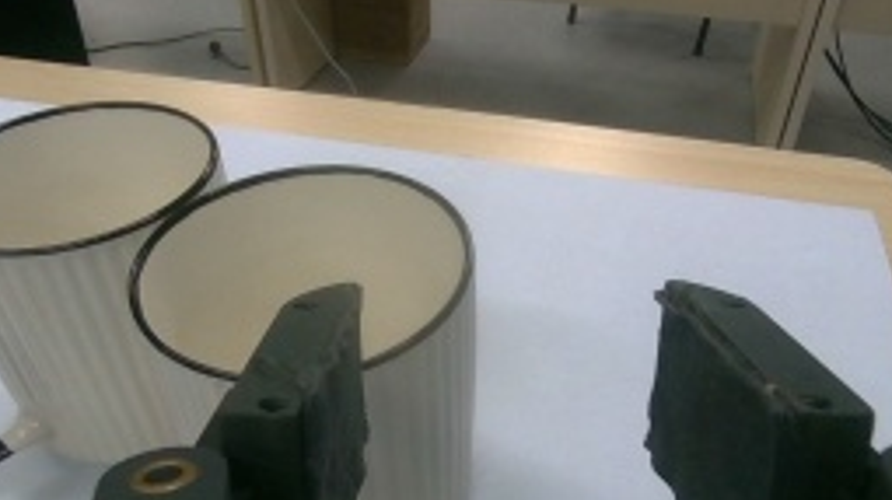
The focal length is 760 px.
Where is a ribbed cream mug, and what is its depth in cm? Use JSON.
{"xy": [43, 197], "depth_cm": 26.0}
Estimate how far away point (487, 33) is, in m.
2.324
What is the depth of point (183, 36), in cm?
230.1
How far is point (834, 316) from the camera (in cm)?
31.7
